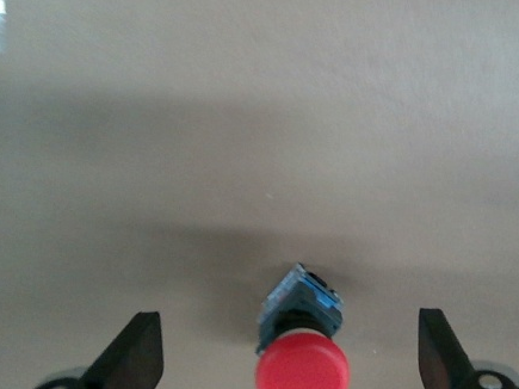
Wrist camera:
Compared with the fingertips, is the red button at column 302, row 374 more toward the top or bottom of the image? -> bottom
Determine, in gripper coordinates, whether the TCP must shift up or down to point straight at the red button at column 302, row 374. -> down
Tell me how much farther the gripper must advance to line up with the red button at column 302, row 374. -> 3.1 centimetres
